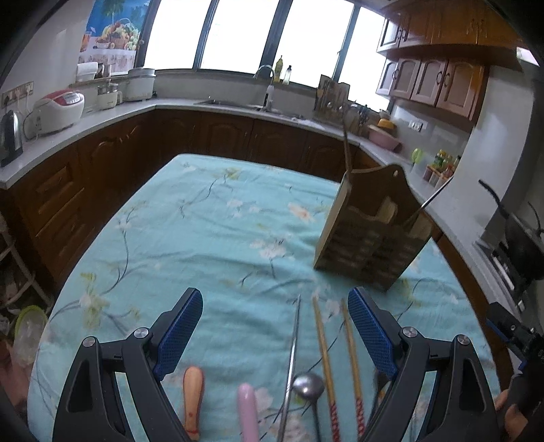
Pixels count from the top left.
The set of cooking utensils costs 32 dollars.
Prompt: Distance of the orange handle near [193, 397] relative to the pink handle near [247, 411]? (Unit: m)
Response: about 0.047m

Prompt: Camera-to-pink handle near [247, 411] range? (Unit: m)
Response: about 0.133m

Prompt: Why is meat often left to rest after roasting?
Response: Resting lets the juices settle back into the meat, so less runs out when it is cut.

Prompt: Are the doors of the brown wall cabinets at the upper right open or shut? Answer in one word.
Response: Shut

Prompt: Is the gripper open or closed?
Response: The gripper is open, with a gap between its black fingers.

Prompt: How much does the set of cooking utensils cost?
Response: The set of cooking utensils costs 32 dollars.

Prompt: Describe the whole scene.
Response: This is a kitchen with dark brown wooden cabinets and a long counter running under bright windows. In front is a table with a light blue floral cloth, holding several long-handled utensils and a brown box with compartments. Black gripper fingers reach in from the bottom of the view.

